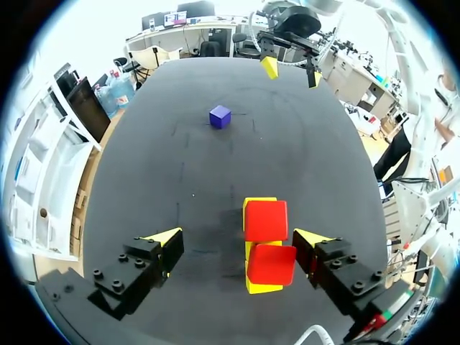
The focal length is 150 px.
gripper opening for the purple cube at <220, 115> (inches):
1.7
Euclidean the purple cube at <220, 115>–the red cubes at <266, 220> (inches):
8.8
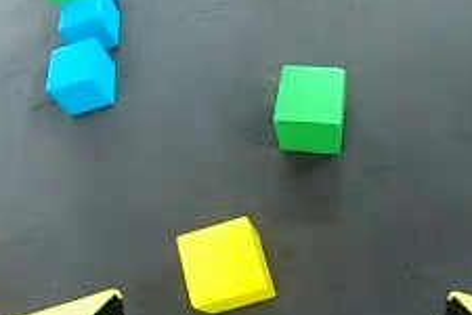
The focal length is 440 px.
gripper opening for the loose green cube at <309, 108> (inches):
1.2
Euclidean the loose green cube at <309, 108>–the yellow cube at <225, 265> (inches):
3.0
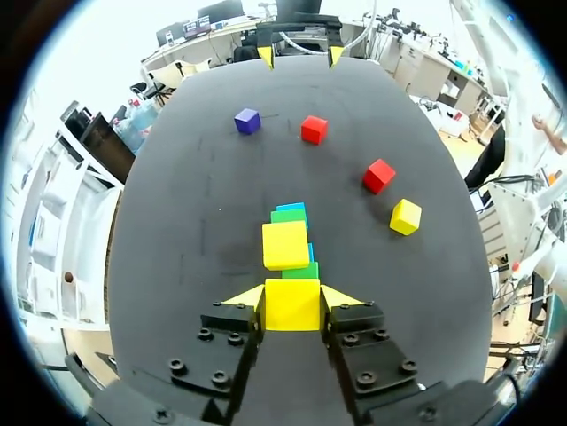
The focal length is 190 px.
gripper opening for the stacked yellow cube at <285, 246> (inches):
1.2
